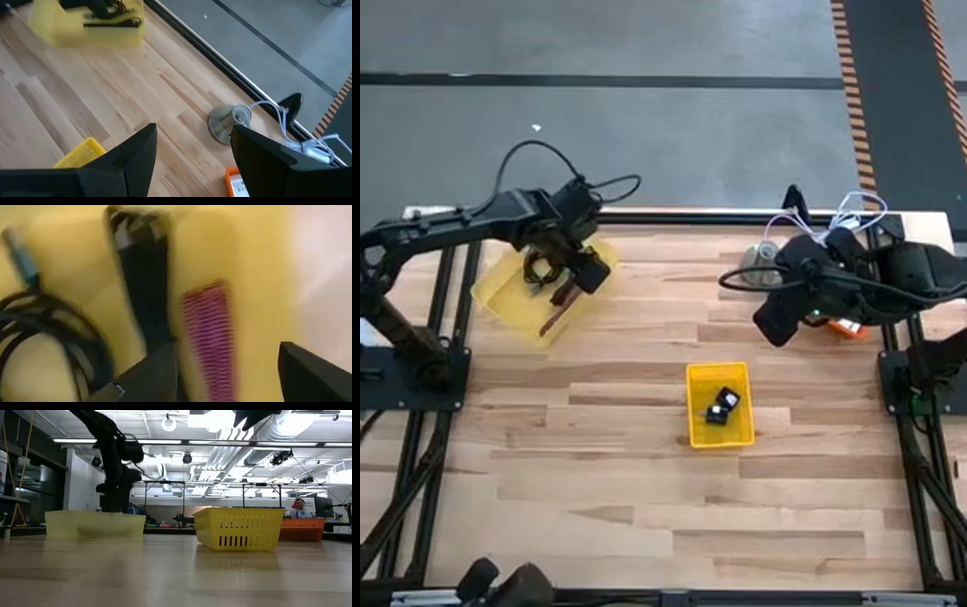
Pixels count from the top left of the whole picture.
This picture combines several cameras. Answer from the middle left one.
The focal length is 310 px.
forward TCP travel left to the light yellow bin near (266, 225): 0.100 metres.
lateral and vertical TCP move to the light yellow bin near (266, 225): Right 0.027 metres, up 0.036 metres.
